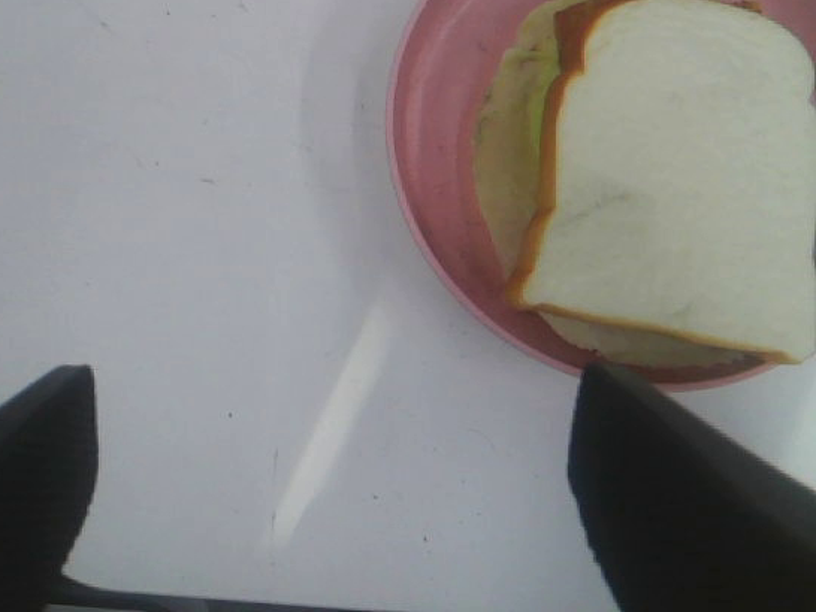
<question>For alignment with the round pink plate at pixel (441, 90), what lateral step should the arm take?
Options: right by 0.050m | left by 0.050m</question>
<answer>right by 0.050m</answer>
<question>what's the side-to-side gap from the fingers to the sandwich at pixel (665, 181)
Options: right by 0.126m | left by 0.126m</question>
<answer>right by 0.126m</answer>
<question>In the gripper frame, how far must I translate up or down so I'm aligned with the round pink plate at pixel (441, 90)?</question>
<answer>Up by 0.010m.</answer>
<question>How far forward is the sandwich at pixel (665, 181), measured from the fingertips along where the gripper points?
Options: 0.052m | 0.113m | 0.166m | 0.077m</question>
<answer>0.166m</answer>
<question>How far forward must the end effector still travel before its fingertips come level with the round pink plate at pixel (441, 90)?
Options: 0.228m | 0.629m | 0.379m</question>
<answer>0.228m</answer>
